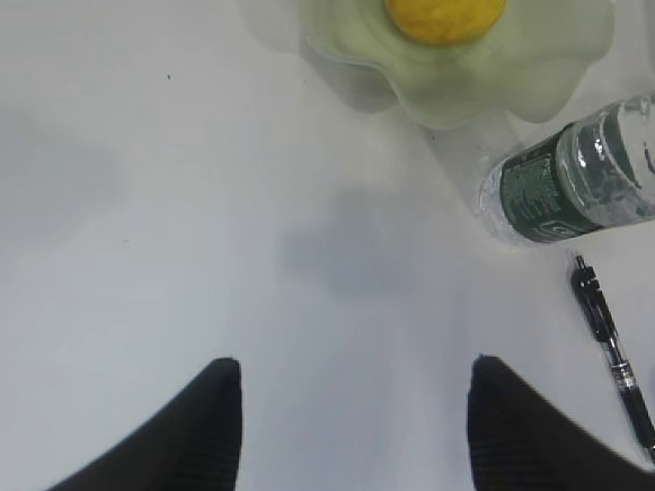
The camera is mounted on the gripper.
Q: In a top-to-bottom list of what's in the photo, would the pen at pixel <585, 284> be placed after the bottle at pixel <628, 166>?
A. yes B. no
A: A
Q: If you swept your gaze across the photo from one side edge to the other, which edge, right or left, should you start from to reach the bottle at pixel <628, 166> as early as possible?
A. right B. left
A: A
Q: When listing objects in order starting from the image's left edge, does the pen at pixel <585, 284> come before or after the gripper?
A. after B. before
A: A
